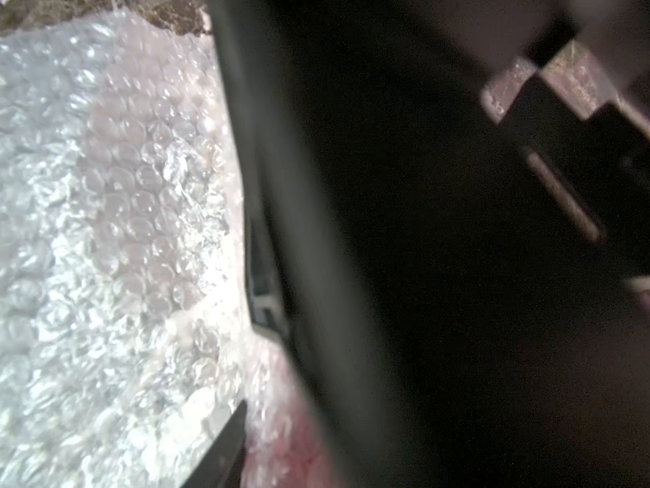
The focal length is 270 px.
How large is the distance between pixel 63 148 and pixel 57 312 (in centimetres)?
5.7

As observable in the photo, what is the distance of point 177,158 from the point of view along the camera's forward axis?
119 millimetres

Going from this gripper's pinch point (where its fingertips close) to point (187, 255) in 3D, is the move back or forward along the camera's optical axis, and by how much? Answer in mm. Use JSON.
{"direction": "forward", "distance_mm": 18}

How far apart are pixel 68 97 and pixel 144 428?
122 millimetres

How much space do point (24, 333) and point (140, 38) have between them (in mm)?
123

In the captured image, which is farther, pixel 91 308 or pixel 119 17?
pixel 119 17

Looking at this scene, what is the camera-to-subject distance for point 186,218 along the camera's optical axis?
0.376ft

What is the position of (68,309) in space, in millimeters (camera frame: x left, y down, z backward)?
(88, 21, -95)

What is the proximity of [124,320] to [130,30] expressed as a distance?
12.2 centimetres

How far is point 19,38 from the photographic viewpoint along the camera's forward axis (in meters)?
0.11

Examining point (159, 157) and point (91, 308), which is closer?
point (91, 308)

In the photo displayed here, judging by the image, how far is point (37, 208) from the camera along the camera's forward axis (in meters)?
0.10

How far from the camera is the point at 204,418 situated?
0.10m

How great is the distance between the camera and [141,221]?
0.358ft

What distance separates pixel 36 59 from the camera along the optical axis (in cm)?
11.0

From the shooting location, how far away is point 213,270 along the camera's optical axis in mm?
115

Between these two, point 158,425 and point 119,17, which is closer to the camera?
point 158,425

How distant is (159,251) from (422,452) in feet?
0.36

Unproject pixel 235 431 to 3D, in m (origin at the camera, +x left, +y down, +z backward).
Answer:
(0.024, 0.047, -0.074)

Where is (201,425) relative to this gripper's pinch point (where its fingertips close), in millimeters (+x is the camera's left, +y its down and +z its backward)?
(49, 11, -6)

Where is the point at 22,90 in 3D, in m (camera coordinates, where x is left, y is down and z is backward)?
(0.114, -0.054, -0.106)

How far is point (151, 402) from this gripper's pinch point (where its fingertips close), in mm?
65

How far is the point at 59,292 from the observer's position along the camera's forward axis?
0.10 metres
